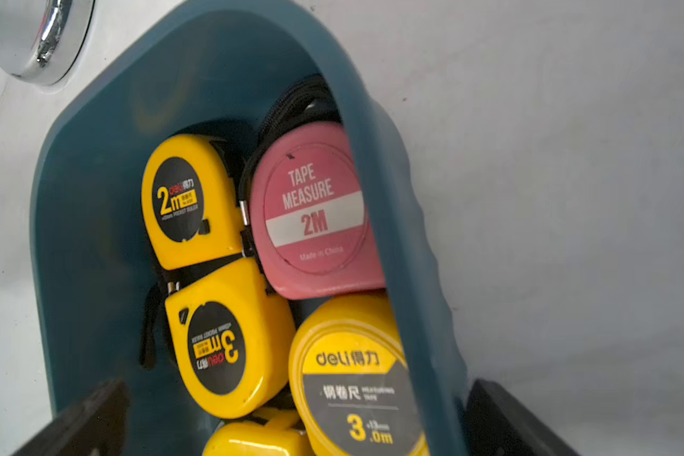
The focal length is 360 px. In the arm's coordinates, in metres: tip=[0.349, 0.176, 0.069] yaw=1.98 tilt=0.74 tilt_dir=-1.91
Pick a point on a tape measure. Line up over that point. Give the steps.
Tape measure: pixel (351, 388)
Going straight down, the gripper lands at: (336, 371)
Error right in the picture: about 0.005 m
Error up in the picture: about -0.004 m
Picture right, in the arm's axes = (cos(yaw), sin(yaw)) = (cos(1.98), sin(1.98)) = (-0.398, 0.917)
Picture up, in the arm's axes = (-sin(yaw), cos(yaw)) = (-0.917, -0.398)
Move = error right * picture right + error up * picture up = 0.005 * (-0.398, 0.917) + (-0.004) * (-0.917, -0.398) = (0.002, 0.006) m
Goal = tip + move = (0.349, 0.176) + (0.002, 0.006) = (0.351, 0.182) m
Length of the move = sqrt(0.002^2 + 0.006^2) = 0.006 m
Lined up before moving (within 0.02 m)? 0.006 < 0.02, so yes
